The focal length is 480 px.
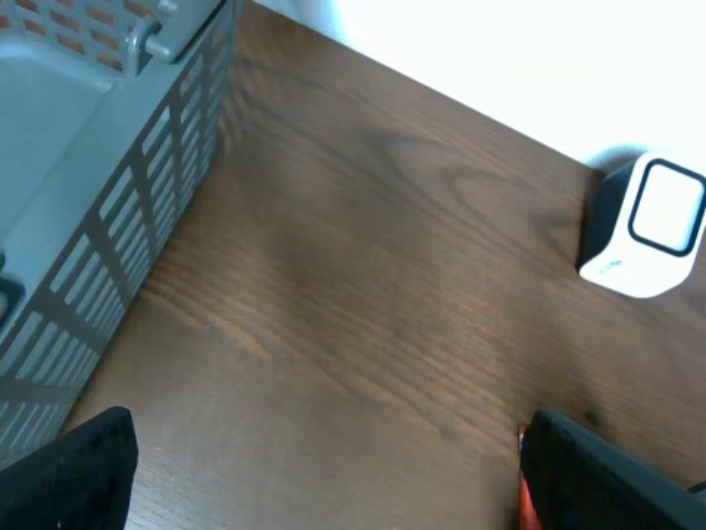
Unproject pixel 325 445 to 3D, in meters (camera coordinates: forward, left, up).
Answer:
(0.396, 0.023, -0.150)

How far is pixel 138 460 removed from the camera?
357mm

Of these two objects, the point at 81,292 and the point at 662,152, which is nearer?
the point at 81,292

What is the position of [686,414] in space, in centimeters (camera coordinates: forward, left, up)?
(49.4, -33.3, -15.0)

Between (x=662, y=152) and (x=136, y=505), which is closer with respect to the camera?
(x=136, y=505)

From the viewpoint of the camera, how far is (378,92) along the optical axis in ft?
1.738

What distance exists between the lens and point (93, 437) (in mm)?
81

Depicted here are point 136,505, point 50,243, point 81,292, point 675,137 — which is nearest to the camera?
point 50,243

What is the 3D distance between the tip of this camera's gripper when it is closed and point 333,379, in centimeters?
32.7

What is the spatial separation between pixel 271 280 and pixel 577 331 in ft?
1.020

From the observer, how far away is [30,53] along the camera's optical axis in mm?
416

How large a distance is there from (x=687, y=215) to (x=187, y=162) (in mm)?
463

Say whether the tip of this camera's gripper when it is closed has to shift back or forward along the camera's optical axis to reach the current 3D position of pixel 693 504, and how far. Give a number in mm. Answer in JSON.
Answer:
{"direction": "back", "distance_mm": 33}

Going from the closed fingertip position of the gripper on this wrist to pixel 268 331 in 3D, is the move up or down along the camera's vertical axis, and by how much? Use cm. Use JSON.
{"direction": "down", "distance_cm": 2.5}

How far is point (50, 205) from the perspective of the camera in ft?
0.514

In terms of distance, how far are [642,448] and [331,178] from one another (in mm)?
396

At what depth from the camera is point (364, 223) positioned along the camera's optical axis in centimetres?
47.2

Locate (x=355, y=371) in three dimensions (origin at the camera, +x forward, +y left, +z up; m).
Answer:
(0.422, -0.001, -0.094)

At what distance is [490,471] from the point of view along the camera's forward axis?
425 mm

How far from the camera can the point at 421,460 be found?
413 mm

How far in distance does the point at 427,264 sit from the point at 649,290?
23.4 cm

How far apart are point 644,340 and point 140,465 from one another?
0.497 meters

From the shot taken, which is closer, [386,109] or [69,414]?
[69,414]

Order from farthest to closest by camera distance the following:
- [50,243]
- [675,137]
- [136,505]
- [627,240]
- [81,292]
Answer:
[675,137]
[627,240]
[136,505]
[81,292]
[50,243]

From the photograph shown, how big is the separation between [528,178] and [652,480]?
1.689ft

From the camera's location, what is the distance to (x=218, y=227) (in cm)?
43.3

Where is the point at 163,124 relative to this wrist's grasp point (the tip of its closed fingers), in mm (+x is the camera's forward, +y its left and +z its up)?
(126, 83, 100)
